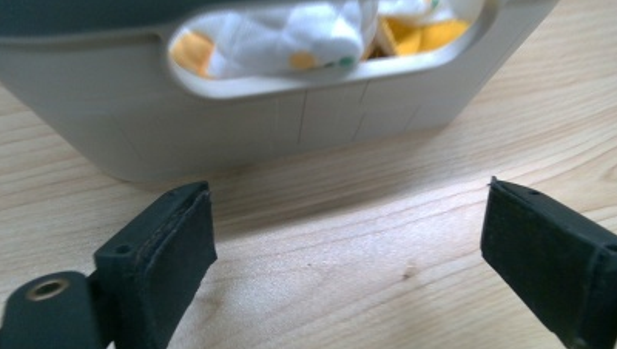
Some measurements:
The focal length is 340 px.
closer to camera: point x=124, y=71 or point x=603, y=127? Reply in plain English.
Point x=124, y=71 is closest.

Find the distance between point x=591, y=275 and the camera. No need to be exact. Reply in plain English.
Point x=591, y=275 sits about 62 millimeters away.

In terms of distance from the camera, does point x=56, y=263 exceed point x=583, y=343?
yes

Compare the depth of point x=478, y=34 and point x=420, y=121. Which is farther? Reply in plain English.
Point x=420, y=121 is the farther one.

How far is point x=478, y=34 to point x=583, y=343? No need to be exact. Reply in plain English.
About 83 millimeters.

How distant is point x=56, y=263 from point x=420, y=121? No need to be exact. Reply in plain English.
Best guess: 150 millimeters.

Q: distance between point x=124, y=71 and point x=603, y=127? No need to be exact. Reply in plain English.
~219 millimeters

